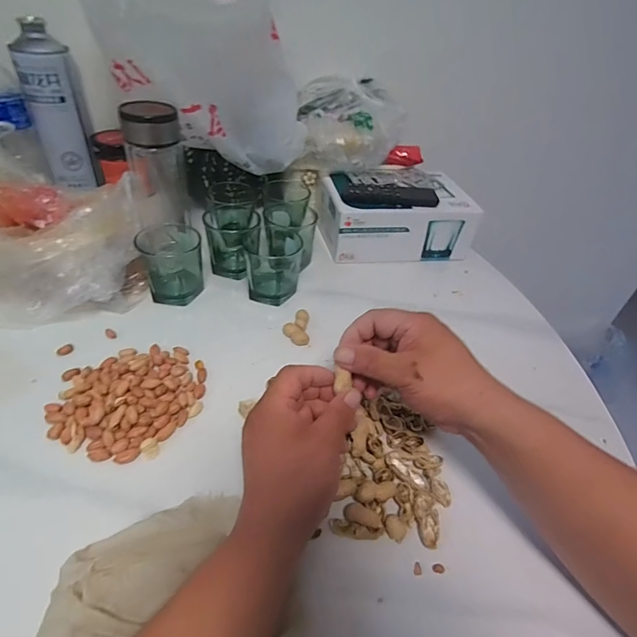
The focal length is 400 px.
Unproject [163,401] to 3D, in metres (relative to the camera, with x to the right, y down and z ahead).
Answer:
(-0.147, 0.079, 0.382)

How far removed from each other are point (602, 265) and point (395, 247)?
1.428m

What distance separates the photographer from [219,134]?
519mm

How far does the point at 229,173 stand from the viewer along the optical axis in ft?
2.079

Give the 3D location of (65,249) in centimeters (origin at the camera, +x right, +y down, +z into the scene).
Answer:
(-26.6, -7.3, 42.2)

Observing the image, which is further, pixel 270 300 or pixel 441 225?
pixel 441 225

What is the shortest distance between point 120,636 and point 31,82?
714 millimetres

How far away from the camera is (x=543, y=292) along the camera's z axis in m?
1.897

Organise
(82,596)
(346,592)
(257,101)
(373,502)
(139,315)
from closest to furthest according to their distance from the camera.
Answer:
(82,596)
(346,592)
(373,502)
(139,315)
(257,101)

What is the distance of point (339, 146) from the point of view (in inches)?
24.45

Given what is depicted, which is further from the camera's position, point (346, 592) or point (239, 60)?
point (239, 60)

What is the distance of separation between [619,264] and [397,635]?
175.5 cm

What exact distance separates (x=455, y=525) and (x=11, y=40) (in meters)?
0.857

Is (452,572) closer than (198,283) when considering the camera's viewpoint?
Yes

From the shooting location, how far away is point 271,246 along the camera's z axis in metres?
0.575

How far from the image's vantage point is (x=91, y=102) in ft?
2.242

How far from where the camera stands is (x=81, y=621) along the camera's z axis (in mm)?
243

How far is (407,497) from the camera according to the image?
348mm

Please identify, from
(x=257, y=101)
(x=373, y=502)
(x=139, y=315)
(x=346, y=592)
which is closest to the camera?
(x=346, y=592)

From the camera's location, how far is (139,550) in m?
0.270

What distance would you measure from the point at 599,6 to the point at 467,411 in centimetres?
190.2

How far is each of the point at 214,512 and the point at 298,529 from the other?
9.6 cm

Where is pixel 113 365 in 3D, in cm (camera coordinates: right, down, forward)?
(-21.3, 4.9, 42.0)
